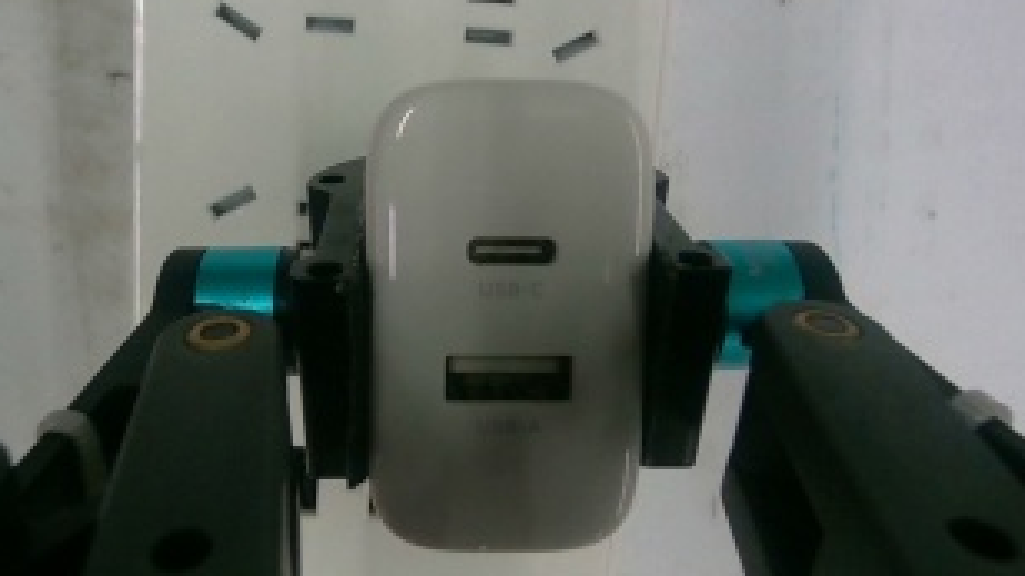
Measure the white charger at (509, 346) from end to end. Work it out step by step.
Physical size ≈ 5.6 cm
Edge pixels: (509, 81), (509, 551)
Apparent size = 551 − 81 = 470 px
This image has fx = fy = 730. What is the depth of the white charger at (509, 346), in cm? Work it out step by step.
Depth = focal length × physical size / apparent size = 730 × 5.6 / 470 = 8.7 cm
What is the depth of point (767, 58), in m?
0.148
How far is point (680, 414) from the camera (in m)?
0.084
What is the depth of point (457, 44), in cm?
11.5
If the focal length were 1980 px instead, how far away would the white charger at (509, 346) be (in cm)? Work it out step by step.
Depth = focal length × physical size / apparent size = 1980 × 5.6 / 470 = 23.6 cm
